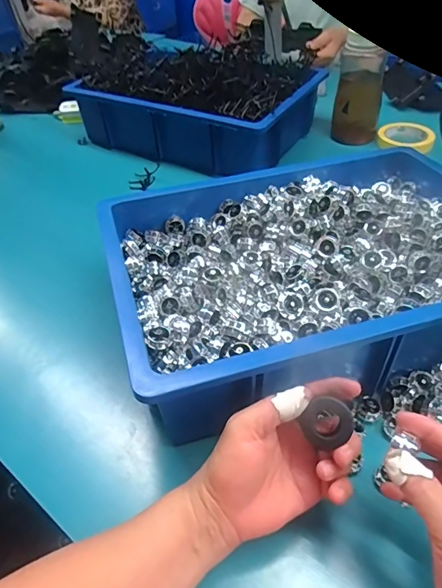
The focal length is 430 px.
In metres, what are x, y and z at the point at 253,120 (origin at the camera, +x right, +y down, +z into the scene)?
(0.057, -0.305, 0.763)

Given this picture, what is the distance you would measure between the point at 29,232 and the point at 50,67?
21.11 inches

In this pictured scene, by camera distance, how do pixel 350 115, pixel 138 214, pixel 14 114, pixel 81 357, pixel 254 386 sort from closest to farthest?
pixel 254 386, pixel 81 357, pixel 138 214, pixel 350 115, pixel 14 114

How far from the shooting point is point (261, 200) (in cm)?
54.7

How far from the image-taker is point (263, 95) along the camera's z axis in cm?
79.8

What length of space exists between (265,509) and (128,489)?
0.127m

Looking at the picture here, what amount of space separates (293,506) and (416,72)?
1049 mm

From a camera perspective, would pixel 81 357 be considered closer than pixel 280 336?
No

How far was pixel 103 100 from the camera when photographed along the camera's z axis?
2.885 ft

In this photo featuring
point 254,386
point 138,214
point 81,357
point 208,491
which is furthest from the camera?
point 138,214

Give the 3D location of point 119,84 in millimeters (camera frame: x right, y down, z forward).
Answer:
(-204, -423, 876)

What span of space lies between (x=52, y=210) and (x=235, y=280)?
60.9cm

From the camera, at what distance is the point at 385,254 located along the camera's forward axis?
491 mm

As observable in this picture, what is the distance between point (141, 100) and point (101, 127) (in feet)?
0.434

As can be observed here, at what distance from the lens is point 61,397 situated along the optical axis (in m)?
0.452

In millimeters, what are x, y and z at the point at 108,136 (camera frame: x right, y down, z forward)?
(-237, -331, 914)

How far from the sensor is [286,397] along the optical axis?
31.3 cm

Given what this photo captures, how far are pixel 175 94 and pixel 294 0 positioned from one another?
771 mm

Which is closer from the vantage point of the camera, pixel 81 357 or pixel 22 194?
pixel 81 357

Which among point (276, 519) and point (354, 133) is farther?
point (354, 133)

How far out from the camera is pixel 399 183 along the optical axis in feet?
2.089

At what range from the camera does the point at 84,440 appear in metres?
0.409

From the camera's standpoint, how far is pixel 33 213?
0.945 m
